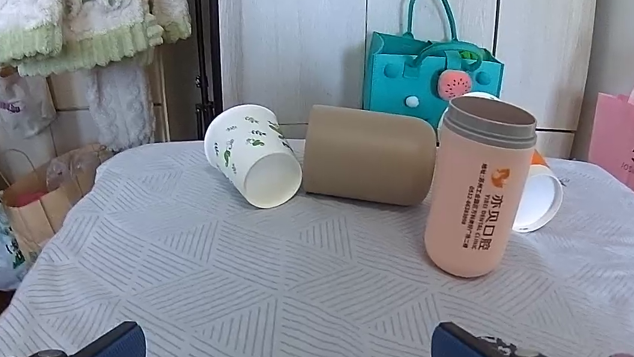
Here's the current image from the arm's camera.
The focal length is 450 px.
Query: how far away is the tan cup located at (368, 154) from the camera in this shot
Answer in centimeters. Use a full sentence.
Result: The camera is separated from the tan cup located at (368, 154) by 34.0 cm.
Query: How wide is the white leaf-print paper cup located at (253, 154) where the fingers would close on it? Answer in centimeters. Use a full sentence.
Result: The breadth of the white leaf-print paper cup located at (253, 154) is about 5.9 cm.
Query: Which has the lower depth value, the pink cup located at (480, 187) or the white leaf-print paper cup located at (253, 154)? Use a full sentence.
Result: Comparing the pink cup located at (480, 187) and the white leaf-print paper cup located at (253, 154), the smaller distance from the camera belongs to the pink cup.
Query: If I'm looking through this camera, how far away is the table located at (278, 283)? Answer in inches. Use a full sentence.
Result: The table located at (278, 283) appears at a camera distance of 11.1 in.
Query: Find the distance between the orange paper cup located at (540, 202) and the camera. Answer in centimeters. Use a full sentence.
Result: The depth of the orange paper cup located at (540, 202) is 32.2 cm.
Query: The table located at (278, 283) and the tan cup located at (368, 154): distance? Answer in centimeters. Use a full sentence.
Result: The tan cup located at (368, 154) lies at a distance from the table located at (278, 283) of about 12.8 cm.
